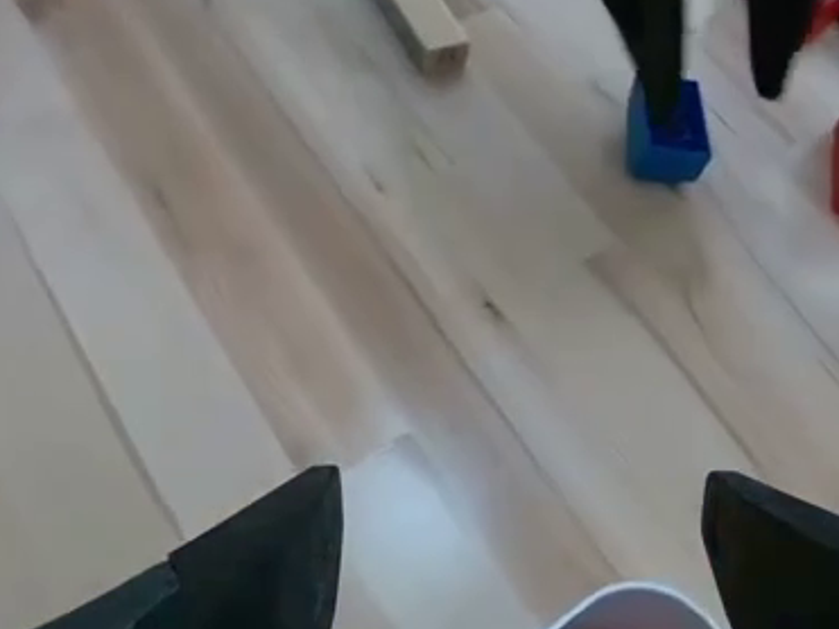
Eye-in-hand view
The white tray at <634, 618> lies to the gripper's right.
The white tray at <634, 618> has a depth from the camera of 0.199 m.
